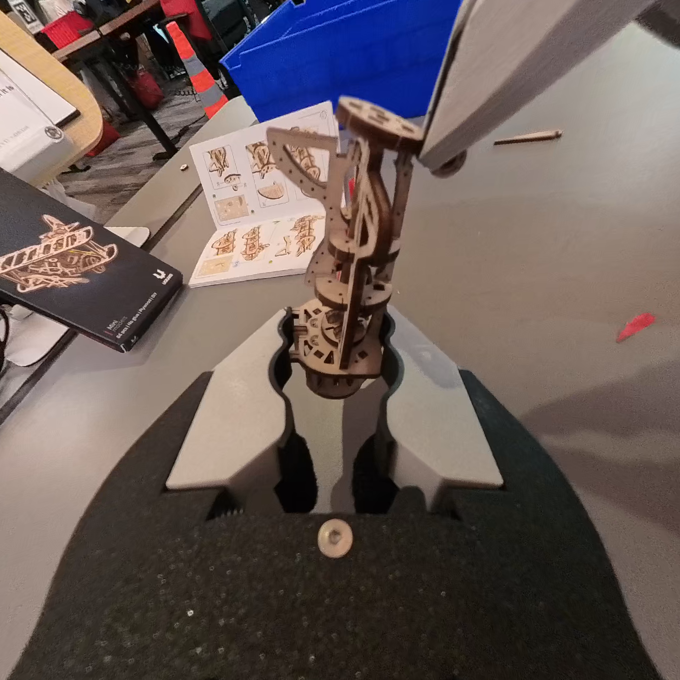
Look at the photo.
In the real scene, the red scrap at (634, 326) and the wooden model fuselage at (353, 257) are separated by 17.5cm, point to point.
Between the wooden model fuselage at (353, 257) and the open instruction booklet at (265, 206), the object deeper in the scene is the open instruction booklet.
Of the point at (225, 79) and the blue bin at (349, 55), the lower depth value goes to the blue bin at (349, 55).
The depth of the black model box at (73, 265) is 25.1cm.
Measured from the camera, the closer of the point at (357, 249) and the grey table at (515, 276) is the point at (357, 249).
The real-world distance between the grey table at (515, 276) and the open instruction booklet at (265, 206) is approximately 26.1cm.
